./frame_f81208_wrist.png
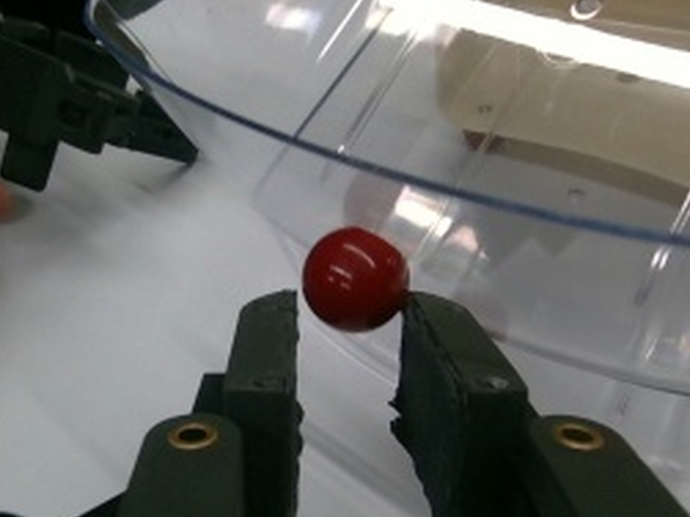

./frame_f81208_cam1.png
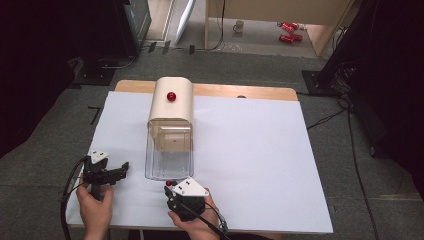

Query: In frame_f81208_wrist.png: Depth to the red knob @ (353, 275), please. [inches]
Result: About 4.0 in.
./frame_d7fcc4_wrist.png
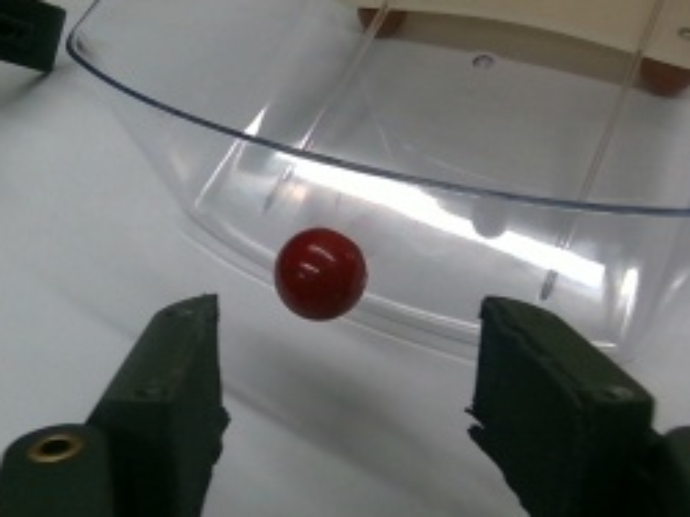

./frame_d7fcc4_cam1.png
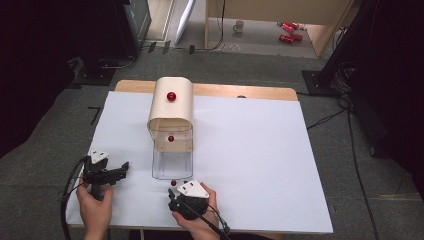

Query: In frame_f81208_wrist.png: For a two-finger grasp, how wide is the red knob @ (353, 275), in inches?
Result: About 0.7 in.
